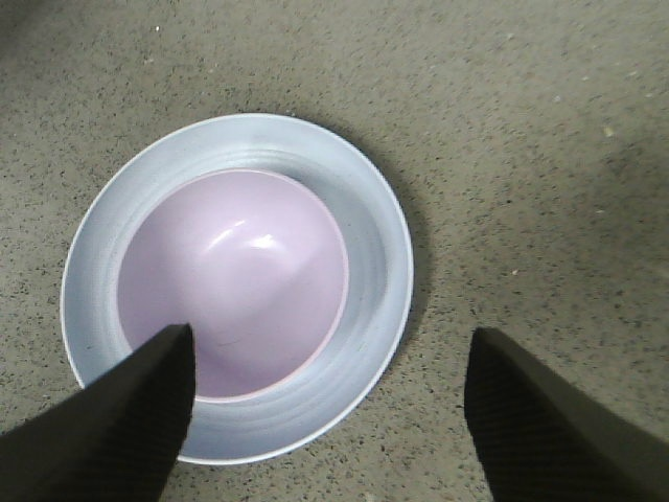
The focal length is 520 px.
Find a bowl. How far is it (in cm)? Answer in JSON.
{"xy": [237, 256], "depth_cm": 34.7}
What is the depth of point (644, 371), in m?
0.309
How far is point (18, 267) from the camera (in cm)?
37.5
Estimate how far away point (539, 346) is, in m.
0.320
